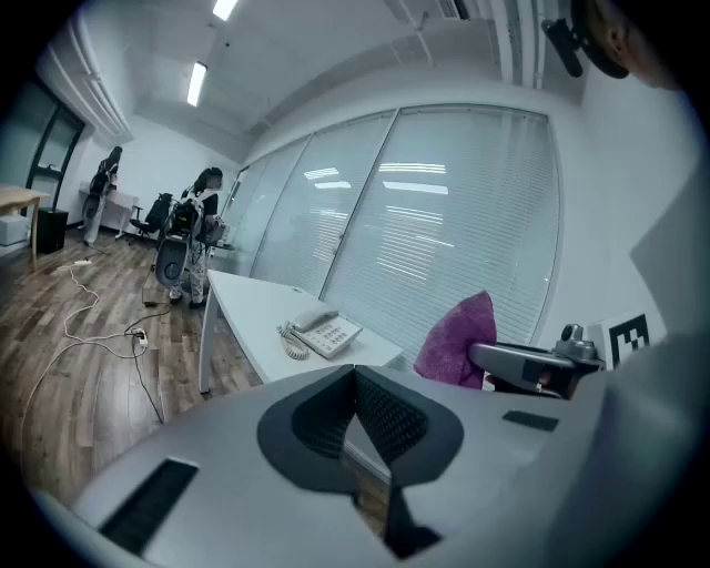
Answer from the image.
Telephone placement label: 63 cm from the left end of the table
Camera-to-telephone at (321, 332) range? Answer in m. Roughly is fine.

Approx. 0.49 metres.

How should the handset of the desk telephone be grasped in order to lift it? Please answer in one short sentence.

Grip it around the middle of its handle and lift gently, keeping the cord free of snags.

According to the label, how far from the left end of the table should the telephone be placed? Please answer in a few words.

63 cm

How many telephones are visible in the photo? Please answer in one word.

One

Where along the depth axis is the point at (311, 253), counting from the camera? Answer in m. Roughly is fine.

Approx. 1.17 metres.

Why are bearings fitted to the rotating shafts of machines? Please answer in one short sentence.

Bearings support the shaft and reduce friction as it turns.

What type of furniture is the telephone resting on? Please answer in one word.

Table

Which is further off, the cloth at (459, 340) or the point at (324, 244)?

The point at (324, 244).

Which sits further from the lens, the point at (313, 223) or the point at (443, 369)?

The point at (313, 223).

